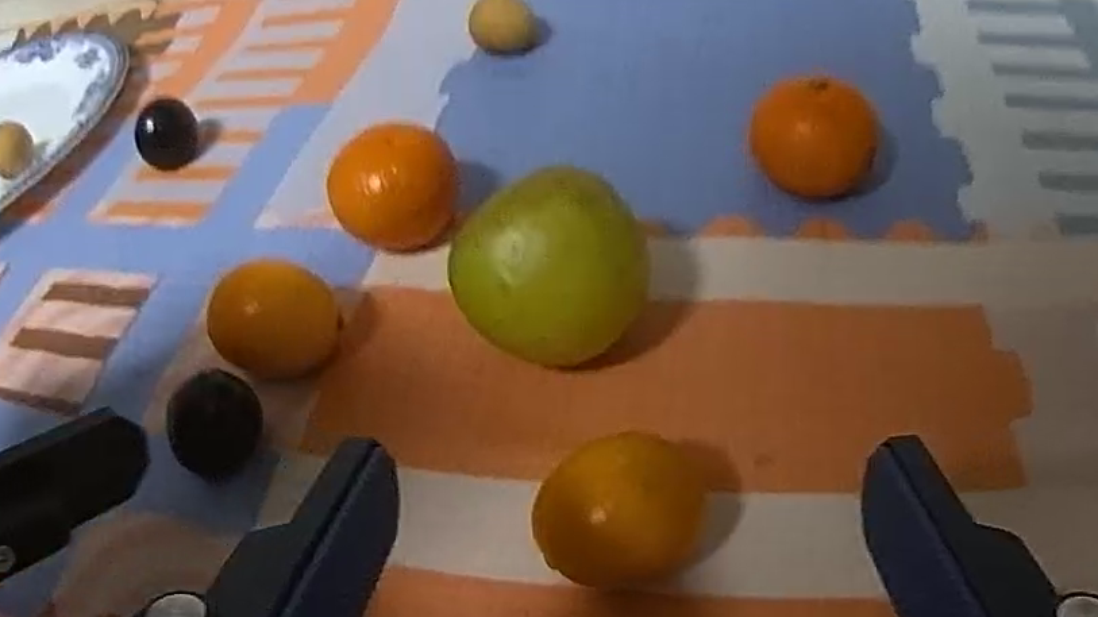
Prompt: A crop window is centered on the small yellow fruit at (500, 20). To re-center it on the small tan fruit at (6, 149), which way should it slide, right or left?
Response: left

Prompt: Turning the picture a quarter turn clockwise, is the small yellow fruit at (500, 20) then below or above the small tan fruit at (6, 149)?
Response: below

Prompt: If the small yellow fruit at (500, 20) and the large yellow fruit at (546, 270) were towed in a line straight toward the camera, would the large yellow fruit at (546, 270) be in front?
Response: yes

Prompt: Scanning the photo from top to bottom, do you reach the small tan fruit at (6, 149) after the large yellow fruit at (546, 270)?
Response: no

